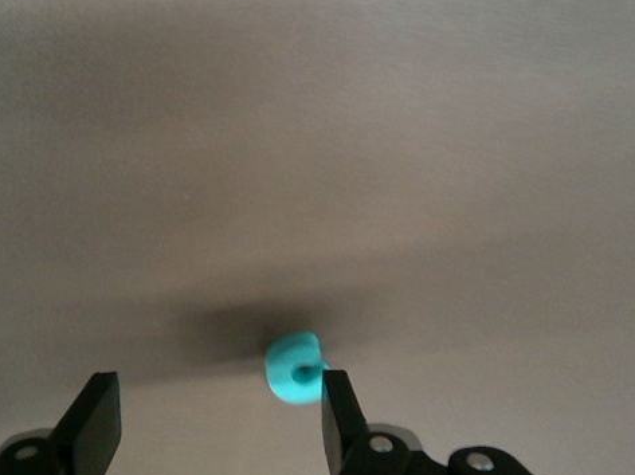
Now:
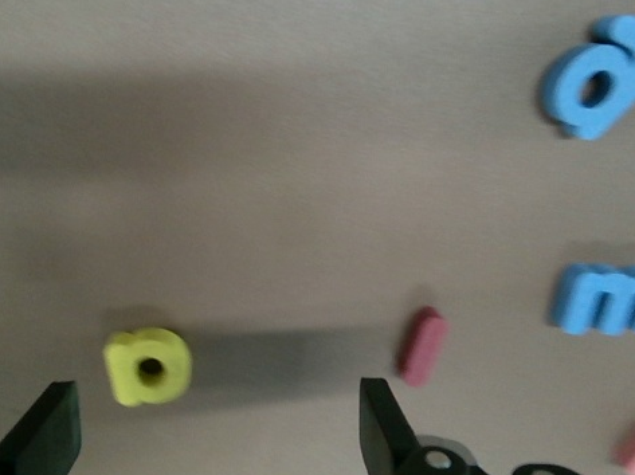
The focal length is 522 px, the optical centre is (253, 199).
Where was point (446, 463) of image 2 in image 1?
on the gripper
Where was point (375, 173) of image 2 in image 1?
out of view
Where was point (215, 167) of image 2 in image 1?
[618, 415]
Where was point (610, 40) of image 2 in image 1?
out of view
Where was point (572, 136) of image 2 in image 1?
out of view
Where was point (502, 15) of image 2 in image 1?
out of view
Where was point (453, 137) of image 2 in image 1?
out of view
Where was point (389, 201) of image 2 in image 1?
out of view
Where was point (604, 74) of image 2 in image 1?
out of view
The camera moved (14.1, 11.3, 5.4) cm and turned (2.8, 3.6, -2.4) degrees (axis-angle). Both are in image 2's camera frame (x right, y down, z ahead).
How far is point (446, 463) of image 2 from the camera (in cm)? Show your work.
Same point in image 1: it moves with the camera, so can't triangulate
Estimated depth: about 10.4 cm
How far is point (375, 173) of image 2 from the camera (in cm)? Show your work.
Same point in image 1: out of view, so can't triangulate
Estimated depth: about 16.4 cm
